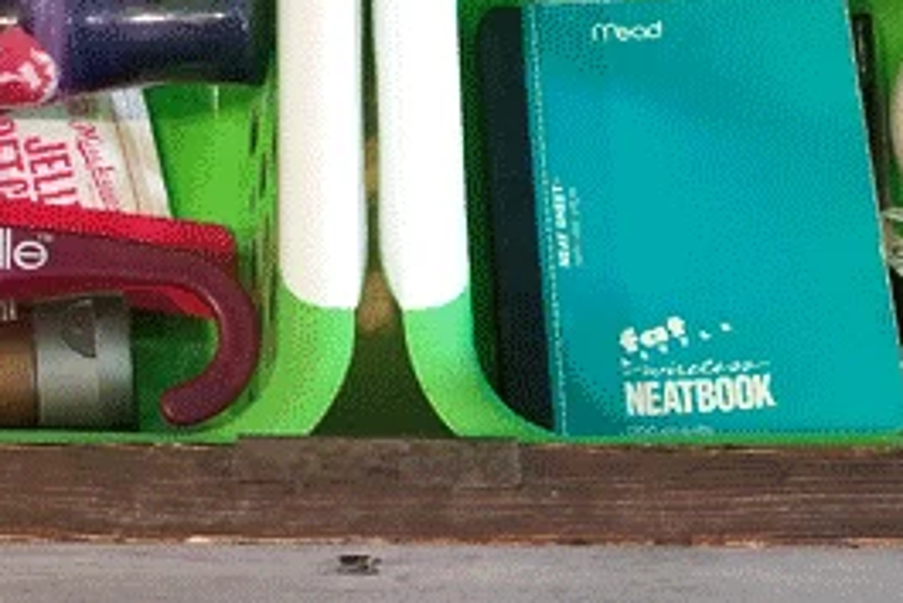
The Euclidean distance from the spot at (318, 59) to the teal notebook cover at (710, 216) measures 0.15 meters.
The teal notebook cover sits 0.79 meters from the camera.
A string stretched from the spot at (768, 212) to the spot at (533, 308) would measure 0.07 meters.
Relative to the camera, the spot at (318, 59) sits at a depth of 0.71 meters.
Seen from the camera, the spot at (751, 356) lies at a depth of 0.77 meters.
